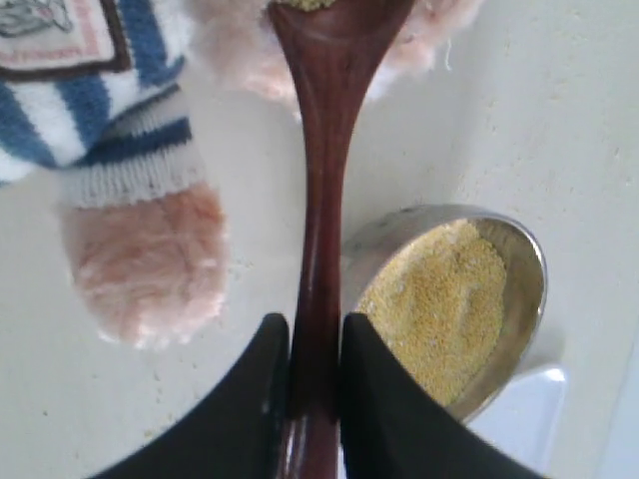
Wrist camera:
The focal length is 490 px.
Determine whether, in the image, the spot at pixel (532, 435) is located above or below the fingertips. Below
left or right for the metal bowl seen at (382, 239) Right
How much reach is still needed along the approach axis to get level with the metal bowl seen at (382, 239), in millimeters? 108 millimeters
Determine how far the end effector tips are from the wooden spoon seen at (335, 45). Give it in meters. 0.07 meters
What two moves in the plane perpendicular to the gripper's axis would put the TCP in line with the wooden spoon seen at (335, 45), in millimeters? Right by 5 millimeters / up by 70 millimeters
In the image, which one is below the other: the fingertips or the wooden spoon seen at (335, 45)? The fingertips
